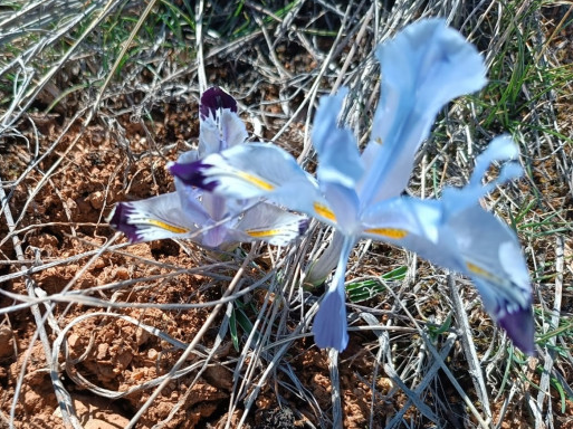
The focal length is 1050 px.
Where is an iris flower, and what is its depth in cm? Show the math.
Pixel: (385, 177)
Edge pixels: (174, 163), (526, 267)
Apparent size = √((526 - 174)² + (267 - 163)²) = 367 px
True size ≈ 6.4 cm
Distance = focal length · true size / apparent size = 1050 · 6.4 / 367 = 18.3 cm
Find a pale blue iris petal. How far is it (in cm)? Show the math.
Pixel: (414, 99)
Edge pixels: (365, 202), (448, 28)
Apparent size = √((448 - 365)² + (202 - 28)²) = 193 px
True size ≈ 3.4 cm
Distance = focal length · true size / apparent size = 1050 · 3.4 / 193 = 18.5 cm
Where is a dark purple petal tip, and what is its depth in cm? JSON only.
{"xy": [192, 174], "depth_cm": 19.0}
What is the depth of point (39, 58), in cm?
26.9
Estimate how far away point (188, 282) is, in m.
0.231
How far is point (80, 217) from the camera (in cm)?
24.7
